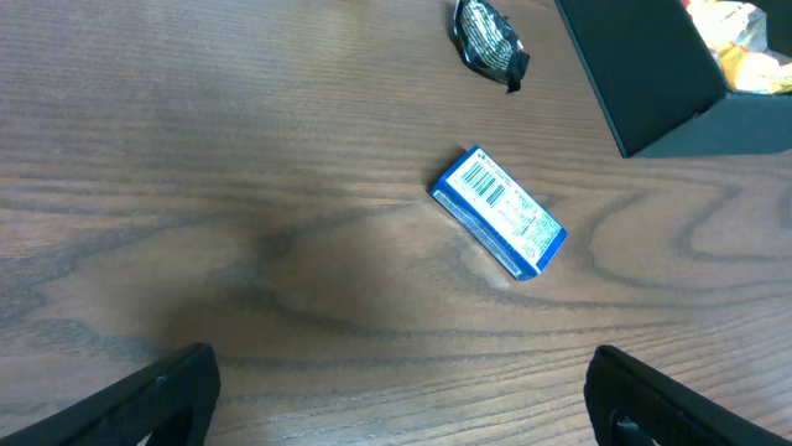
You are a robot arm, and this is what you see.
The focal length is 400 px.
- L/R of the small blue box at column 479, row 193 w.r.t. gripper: Right.
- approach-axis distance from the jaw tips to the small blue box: 14 centimeters.
